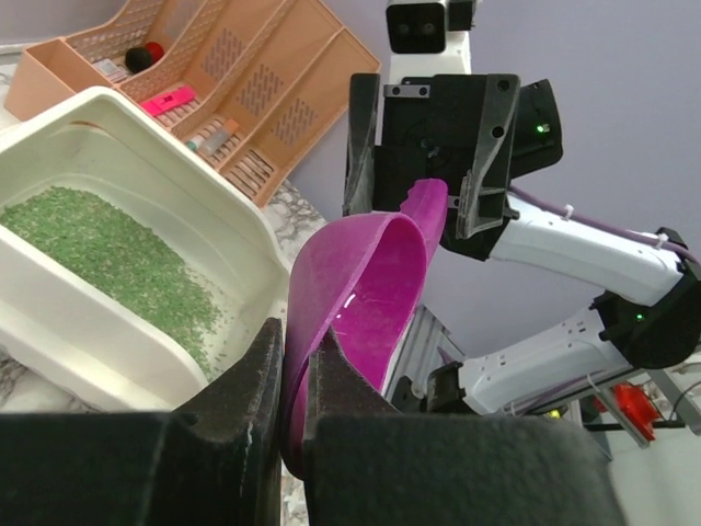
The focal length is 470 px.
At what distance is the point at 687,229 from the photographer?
776 mm

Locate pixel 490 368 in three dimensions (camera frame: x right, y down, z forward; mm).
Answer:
(184, 140, 635)

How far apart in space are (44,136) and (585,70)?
0.718 m

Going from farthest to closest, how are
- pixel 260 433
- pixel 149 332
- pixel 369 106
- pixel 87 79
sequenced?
1. pixel 87 79
2. pixel 149 332
3. pixel 369 106
4. pixel 260 433

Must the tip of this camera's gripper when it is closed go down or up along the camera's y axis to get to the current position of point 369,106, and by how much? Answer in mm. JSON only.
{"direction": "up", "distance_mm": 128}

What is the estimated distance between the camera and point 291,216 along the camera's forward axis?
854 mm

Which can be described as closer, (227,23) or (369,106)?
(369,106)

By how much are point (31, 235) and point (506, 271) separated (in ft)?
2.499

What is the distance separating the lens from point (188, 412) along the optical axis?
0.073m

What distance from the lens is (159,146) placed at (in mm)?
526

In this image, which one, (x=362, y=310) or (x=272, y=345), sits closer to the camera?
(x=272, y=345)

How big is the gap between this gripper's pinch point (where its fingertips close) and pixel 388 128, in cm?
22.2

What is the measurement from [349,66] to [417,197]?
22.55 inches

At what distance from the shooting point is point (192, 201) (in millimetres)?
580

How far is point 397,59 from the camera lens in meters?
0.340

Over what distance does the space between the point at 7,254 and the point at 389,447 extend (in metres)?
0.399

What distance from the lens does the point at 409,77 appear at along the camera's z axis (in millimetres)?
330

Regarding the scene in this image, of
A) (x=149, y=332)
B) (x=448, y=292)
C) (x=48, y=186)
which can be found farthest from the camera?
(x=448, y=292)

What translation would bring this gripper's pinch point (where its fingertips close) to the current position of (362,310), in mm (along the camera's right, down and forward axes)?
(20, -1, 49)

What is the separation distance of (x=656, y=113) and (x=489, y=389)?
476 millimetres

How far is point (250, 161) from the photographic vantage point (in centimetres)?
84.7

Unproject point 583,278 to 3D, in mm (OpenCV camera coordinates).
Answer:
(232, 16, 486)

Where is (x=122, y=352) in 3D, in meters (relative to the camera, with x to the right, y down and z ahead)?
(-0.190, 0.074, 0.381)

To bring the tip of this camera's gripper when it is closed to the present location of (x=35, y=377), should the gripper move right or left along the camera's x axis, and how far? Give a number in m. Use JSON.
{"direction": "left", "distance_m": 0.278}

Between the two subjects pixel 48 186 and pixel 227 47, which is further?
pixel 227 47

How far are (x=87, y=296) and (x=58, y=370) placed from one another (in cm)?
7.2

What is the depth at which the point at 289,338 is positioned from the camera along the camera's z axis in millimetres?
126
